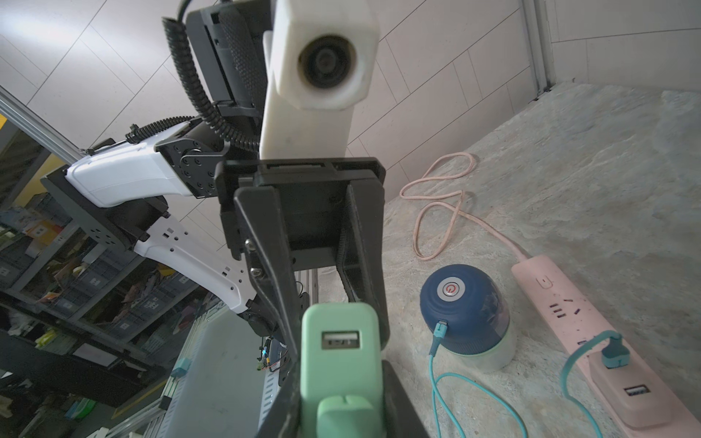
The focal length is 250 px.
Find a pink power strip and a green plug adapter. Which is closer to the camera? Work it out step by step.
Pink power strip: pixel (573, 318), depth ≈ 26.4 cm
Green plug adapter: pixel (341, 361), depth ≈ 7.4 cm
Depths: 7.4 < 26.4
Closer to the camera: green plug adapter
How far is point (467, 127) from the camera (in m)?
0.651
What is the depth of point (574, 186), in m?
0.389
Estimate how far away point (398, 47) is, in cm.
56.2
